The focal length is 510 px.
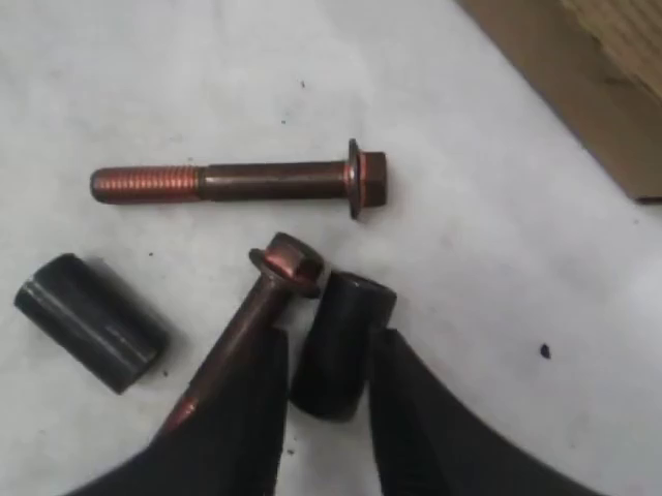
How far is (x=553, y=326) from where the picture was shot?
0.456 feet

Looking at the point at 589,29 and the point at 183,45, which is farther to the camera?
the point at 183,45

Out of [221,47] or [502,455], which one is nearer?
[502,455]

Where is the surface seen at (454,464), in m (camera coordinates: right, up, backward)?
(0.016, -0.031, -0.067)

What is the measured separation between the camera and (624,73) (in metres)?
0.105

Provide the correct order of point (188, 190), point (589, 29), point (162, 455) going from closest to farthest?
point (162, 455) < point (589, 29) < point (188, 190)

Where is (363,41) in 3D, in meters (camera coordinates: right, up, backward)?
(0.008, 0.050, -0.139)

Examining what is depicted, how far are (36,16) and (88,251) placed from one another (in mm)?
64

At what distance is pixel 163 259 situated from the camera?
0.445 ft

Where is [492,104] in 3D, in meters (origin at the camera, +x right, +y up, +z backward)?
(0.044, 0.033, -0.139)

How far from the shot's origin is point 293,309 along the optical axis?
0.136 m

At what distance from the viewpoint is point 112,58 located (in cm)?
13.6

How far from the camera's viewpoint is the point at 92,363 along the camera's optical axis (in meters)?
0.121

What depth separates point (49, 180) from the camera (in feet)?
0.443

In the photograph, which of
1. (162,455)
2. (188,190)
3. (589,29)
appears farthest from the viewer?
(188,190)

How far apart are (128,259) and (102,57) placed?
0.054 m

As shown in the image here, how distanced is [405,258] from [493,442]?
0.224 ft

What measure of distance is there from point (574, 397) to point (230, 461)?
0.355ft

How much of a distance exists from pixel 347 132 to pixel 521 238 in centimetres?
5.6

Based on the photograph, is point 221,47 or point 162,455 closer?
point 162,455

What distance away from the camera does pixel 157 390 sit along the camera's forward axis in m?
0.135

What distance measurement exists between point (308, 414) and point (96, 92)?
0.100m

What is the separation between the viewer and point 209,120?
0.448 feet
